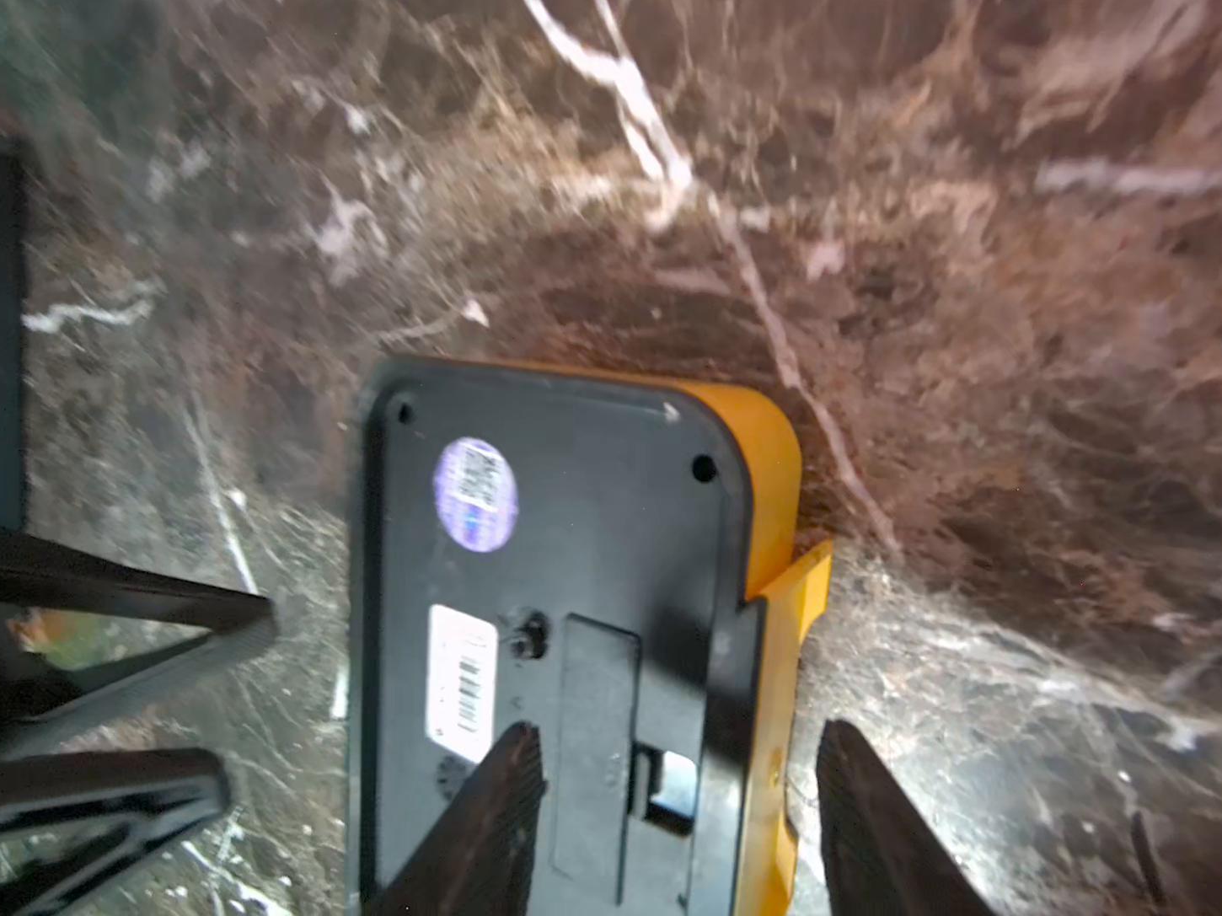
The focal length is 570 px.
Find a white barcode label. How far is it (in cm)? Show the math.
Position in the image: (464, 640)
Edges: (459, 754), (464, 614)
Size in the image = √((464 − 459)² + (754 − 614)²) = 140 px
Real size ≈ 3.1 cm
Distance from the camera = focal length × real size ÷ size in the image = 570 × 3.1 ÷ 140 = 12.6 cm
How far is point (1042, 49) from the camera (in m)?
0.105
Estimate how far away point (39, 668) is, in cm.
13.5
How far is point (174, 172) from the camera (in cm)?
22.7
